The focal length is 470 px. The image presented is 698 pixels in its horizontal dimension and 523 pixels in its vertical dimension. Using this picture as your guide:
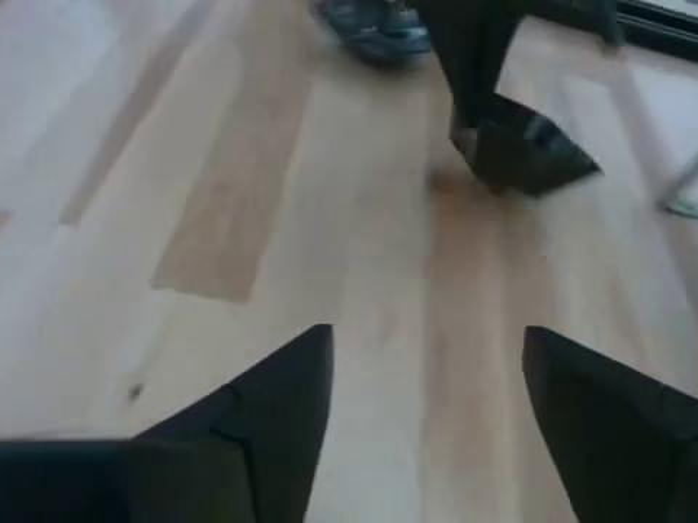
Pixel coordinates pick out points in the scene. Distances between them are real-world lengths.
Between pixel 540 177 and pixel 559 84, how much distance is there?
0.620 feet

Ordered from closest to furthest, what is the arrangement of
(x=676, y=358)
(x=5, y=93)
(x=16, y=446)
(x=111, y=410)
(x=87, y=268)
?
1. (x=16, y=446)
2. (x=111, y=410)
3. (x=87, y=268)
4. (x=676, y=358)
5. (x=5, y=93)

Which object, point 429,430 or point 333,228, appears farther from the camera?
point 333,228

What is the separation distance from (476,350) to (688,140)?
327 mm

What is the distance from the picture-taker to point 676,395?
6.7cm

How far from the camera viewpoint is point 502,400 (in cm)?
22.3

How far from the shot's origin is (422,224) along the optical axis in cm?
28.2

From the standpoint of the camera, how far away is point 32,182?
0.25 metres

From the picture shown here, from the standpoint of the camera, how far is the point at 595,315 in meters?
0.26

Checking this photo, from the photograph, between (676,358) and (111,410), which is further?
(676,358)

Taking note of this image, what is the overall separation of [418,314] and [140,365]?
0.13 m

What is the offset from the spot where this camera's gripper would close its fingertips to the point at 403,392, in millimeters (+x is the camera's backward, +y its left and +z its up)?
(-109, -7, -42)

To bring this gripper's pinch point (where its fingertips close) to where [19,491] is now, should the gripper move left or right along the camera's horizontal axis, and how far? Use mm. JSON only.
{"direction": "left", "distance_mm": 44}

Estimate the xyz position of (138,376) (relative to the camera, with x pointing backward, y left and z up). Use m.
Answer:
(-0.203, 0.088, -0.049)

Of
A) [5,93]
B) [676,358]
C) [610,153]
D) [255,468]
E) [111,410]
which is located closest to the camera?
[255,468]

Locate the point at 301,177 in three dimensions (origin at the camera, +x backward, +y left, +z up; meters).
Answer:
(-0.288, 0.028, 0.050)

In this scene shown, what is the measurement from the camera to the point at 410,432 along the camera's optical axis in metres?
0.21

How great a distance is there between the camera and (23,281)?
22.0 cm

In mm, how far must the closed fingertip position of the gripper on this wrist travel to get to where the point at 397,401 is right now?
115

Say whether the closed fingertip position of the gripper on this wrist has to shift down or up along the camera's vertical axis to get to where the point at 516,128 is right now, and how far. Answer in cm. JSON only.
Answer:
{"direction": "up", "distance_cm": 9.5}

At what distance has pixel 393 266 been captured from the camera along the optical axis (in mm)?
260

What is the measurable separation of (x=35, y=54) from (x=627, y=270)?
40.2 centimetres

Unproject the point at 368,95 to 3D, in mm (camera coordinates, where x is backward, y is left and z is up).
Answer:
(-349, -15, 123)

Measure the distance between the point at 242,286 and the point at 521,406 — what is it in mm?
149

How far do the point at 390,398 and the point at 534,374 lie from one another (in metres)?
0.13

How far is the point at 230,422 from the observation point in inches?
2.50

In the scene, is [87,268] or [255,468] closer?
[255,468]
